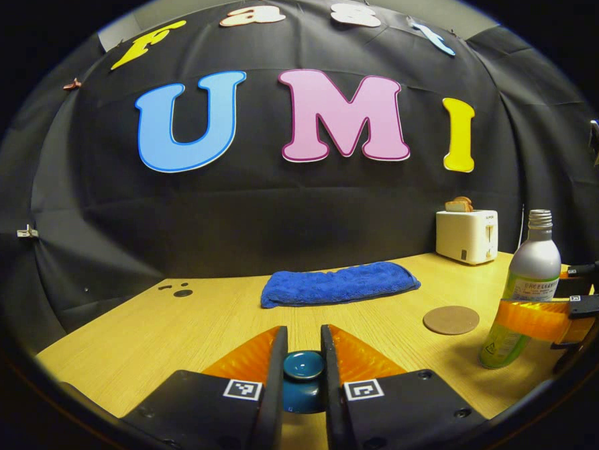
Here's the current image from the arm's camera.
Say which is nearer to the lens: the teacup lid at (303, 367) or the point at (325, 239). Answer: teacup lid at (303, 367)
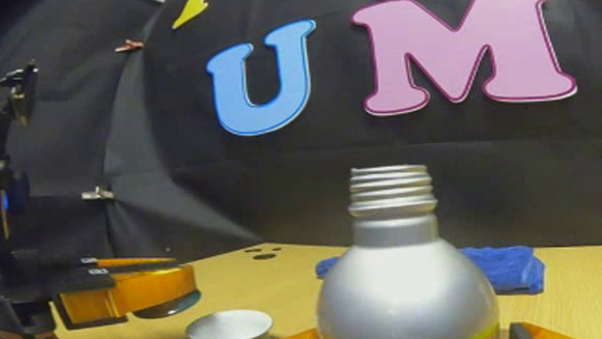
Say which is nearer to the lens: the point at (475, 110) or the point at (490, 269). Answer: point at (490, 269)
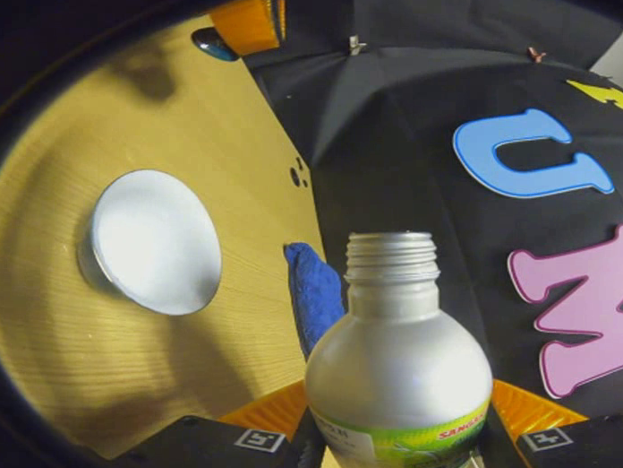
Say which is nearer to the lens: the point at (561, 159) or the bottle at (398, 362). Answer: bottle at (398, 362)
